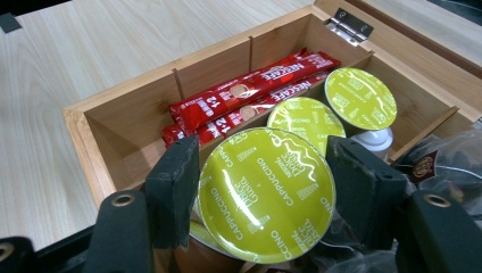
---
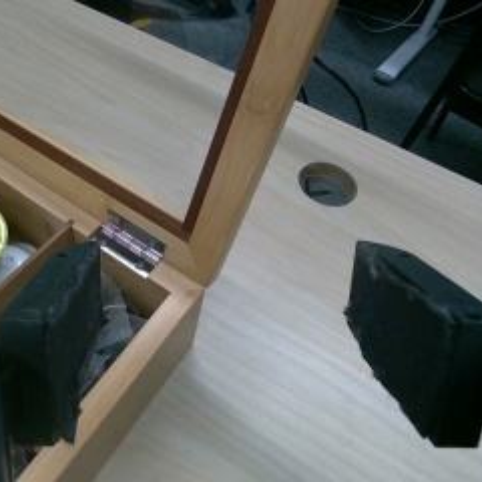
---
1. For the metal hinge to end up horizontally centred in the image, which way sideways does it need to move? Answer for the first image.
left
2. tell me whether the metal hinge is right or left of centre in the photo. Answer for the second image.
left
